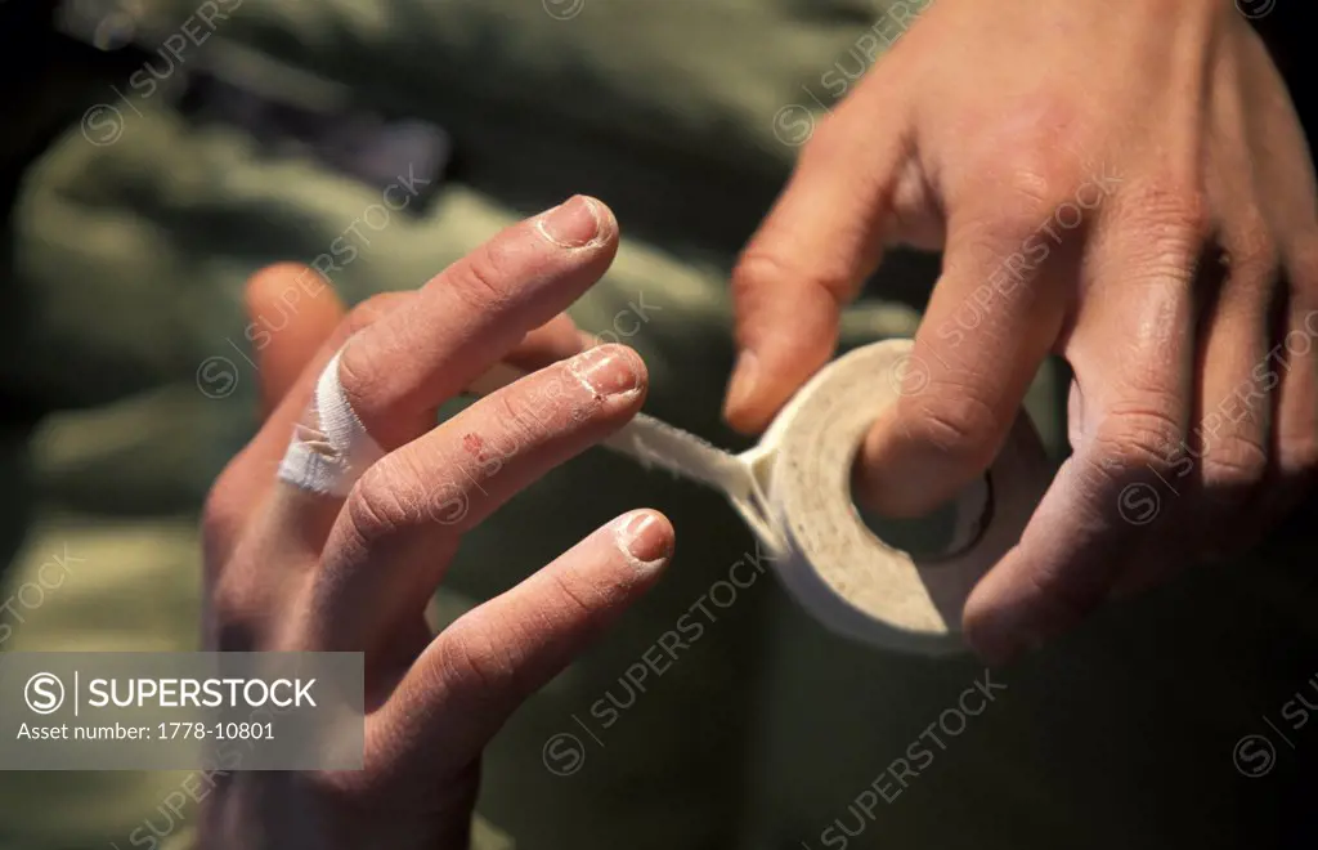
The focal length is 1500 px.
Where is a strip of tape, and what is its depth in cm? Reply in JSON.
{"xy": [328, 442], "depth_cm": 30.7}
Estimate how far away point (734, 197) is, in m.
0.39
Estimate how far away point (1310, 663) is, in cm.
35.8
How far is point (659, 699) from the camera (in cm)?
38.3
